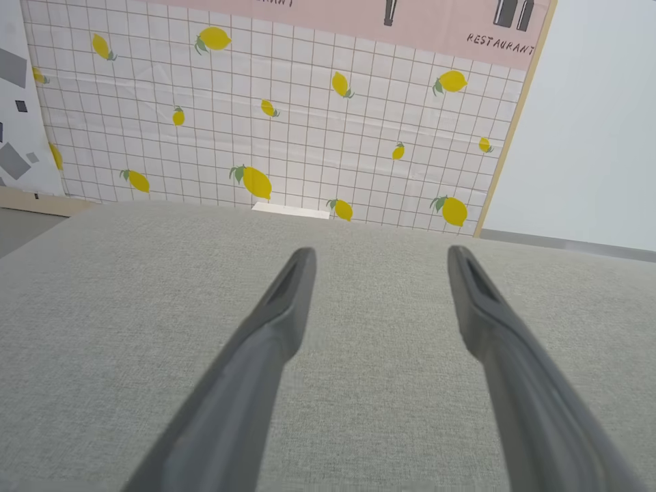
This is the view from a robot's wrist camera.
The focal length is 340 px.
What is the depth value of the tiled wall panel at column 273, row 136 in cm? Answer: About 90.2 centimeters
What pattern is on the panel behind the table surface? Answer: It has a grid of dark lines with lemons and green leaves scattered over it.
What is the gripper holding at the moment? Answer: Nothing, it's empty
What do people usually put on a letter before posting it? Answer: A stamp
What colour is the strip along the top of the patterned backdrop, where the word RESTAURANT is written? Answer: The strip is a pale pink.
